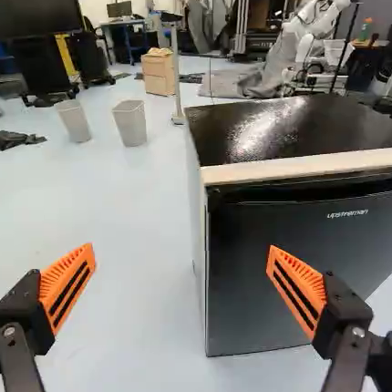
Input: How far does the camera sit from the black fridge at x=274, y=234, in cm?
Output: 40
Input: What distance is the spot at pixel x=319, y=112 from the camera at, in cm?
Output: 57
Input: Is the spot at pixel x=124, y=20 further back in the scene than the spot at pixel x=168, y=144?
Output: Yep.
